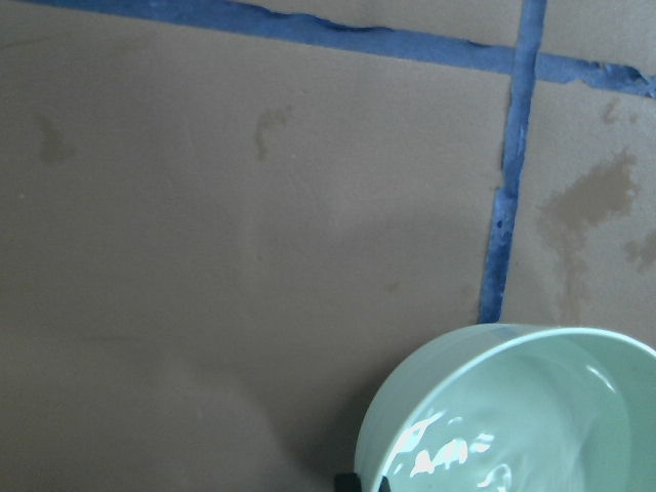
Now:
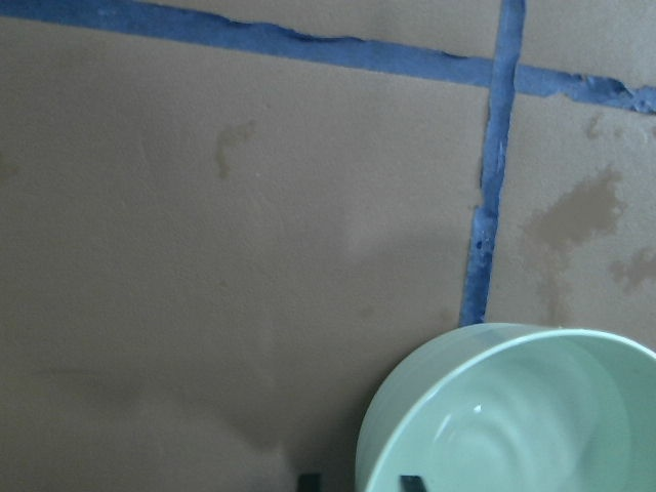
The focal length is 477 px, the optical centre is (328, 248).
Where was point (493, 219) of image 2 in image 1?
[513, 200]
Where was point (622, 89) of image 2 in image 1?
[638, 76]
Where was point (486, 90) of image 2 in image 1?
[508, 77]
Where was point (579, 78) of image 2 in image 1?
[597, 66]
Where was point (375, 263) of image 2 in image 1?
[402, 241]
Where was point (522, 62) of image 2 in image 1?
[542, 50]
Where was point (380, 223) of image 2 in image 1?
[407, 203]
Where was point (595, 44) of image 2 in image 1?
[612, 33]
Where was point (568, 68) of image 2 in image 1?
[586, 56]
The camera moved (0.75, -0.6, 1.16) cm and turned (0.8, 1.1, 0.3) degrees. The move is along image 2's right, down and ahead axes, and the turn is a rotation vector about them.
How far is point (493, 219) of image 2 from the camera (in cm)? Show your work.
In image 1: (513, 200)
Lens distortion: small
Corrected for the turn = (513, 200) rotated by (-0.8, -1.1, -0.3) degrees = (502, 206)
Parallax in y = 206 - 219 = -13 px
Pixels from centre = 206 - 248 = -42 px
Depth = (focal length * move down - pixels from centre * move ahead) / parallax = (477 * (-0.6) - (-42) * 1.16) / (-13) = (-286.2 - (-48.72)) / (-13) = -237.48 / (-13) = 18.3 cm
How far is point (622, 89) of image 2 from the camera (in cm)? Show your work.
In image 1: (638, 76)
Lens distortion: small
Corrected for the turn = (638, 76) rotated by (-0.8, -1.1, -0.3) degrees = (623, 84)
Parallax in y = 84 - 89 = -5 px, too small to triangulate
Estimated depth ≈ 17.7 cm
